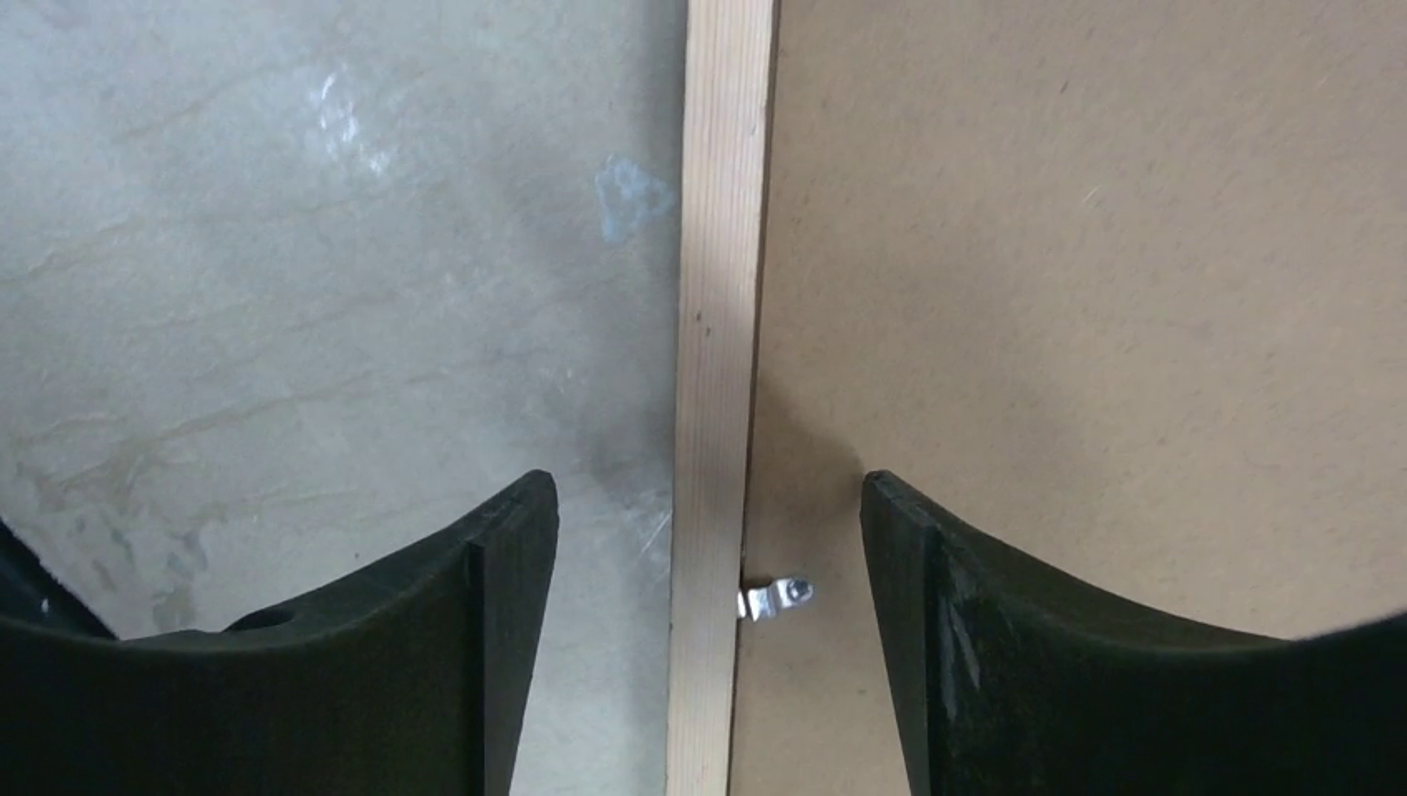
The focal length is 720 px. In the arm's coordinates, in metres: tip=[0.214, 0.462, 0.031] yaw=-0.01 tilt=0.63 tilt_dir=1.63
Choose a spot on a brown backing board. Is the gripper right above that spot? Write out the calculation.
Brown backing board: at (1079, 299)
Where the gripper would land: (710, 480)
Error right in the picture: about 0.075 m
Error up in the picture: about 0.038 m
Picture right, in the arm's axes = (cos(yaw), sin(yaw)) = (cos(-0.01), sin(-0.01)) = (1.000, -0.010)
Picture up, in the arm's axes = (-sin(yaw), cos(yaw)) = (0.010, 1.000)
Move = error right * picture right + error up * picture up = 0.075 * (1.000, -0.010) + 0.038 * (0.010, 1.000) = (0.075, 0.037) m
New position = tip + move = (0.214, 0.462) + (0.075, 0.037) = (0.289, 0.499) m
Length of the move = sqrt(0.075^2 + 0.037^2) = 0.084 m
Lined up (within 0.02 m)? 0.084 >= 0.02, so no
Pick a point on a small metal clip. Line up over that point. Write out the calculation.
Small metal clip: at (777, 597)
Where the gripper would land: (710, 480)
Error right in the picture: about 0.015 m
Error up in the picture: about -0.032 m
Picture right, in the arm's axes = (cos(yaw), sin(yaw)) = (cos(-0.01), sin(-0.01)) = (1.000, -0.010)
Picture up, in the arm's axes = (-sin(yaw), cos(yaw)) = (0.010, 1.000)
Move = error right * picture right + error up * picture up = 0.015 * (1.000, -0.010) + (-0.032) * (0.010, 1.000) = (0.015, -0.032) m
New position = tip + move = (0.214, 0.462) + (0.015, -0.032) = (0.229, 0.430) m
Length of the move = sqrt(0.015^2 + (-0.032)^2) = 0.035 m
Lined up to begin with (within 0.02 m)? 0.035 >= 0.02, so no
